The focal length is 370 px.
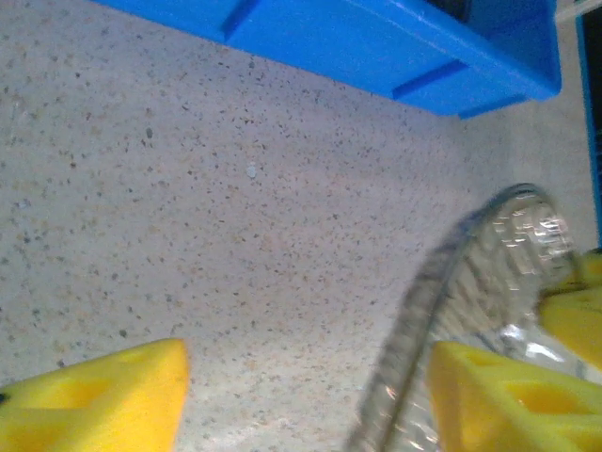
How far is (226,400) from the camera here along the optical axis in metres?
0.208

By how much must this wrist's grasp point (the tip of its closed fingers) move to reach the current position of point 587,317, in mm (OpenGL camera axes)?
(108, -1, -45)

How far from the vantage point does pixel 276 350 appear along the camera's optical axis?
230 millimetres

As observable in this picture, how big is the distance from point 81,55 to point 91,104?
0.025 metres

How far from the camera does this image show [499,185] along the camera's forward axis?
0.420 metres

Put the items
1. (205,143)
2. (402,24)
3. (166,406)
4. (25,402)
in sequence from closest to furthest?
(25,402), (166,406), (402,24), (205,143)

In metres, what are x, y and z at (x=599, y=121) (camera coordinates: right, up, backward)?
(0.544, 0.188, -0.660)

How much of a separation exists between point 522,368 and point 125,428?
0.253 ft

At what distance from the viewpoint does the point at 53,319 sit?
16.5cm

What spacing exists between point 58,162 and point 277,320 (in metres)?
0.147

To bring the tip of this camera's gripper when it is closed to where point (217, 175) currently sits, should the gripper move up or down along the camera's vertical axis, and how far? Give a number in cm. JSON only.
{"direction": "up", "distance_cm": 6.4}

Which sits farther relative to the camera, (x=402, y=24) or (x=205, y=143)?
(x=205, y=143)

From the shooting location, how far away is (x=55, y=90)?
173 millimetres

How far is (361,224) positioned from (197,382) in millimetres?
159

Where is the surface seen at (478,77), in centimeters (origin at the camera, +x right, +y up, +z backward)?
(12.8, 10.7, -26.3)

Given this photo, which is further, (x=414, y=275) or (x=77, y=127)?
(x=414, y=275)

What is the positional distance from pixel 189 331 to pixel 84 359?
5.1 centimetres

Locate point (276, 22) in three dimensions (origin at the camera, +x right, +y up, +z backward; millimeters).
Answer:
(-14, 111, -199)

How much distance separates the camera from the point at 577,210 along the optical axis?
22.05 inches

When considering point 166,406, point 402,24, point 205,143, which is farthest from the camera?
point 205,143

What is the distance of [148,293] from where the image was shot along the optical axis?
18.9 cm

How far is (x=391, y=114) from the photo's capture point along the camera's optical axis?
0.317 metres

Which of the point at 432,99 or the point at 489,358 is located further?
the point at 432,99

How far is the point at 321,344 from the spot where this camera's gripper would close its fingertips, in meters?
0.165

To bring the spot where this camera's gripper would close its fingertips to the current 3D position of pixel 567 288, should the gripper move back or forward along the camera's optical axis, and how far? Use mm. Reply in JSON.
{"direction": "forward", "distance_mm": 56}

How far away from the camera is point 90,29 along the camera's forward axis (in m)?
0.185

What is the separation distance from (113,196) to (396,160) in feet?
0.737
